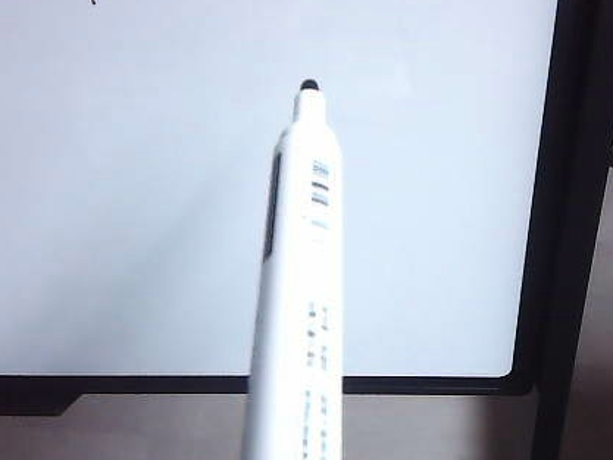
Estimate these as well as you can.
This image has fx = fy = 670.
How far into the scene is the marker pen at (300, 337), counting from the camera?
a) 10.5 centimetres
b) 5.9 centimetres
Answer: a
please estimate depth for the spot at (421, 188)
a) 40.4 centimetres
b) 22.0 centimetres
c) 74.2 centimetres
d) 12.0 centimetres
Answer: a
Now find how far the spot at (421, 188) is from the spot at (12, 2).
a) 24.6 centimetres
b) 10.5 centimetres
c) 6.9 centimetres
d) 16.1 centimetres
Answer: a
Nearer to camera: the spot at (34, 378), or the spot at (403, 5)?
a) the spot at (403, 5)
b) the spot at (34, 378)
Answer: a
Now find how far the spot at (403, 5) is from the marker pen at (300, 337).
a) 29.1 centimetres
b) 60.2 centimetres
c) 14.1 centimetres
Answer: a
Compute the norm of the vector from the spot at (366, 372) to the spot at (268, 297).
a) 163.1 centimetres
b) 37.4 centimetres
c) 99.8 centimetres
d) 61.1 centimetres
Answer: b
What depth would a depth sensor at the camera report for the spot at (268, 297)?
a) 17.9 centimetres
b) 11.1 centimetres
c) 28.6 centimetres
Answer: b
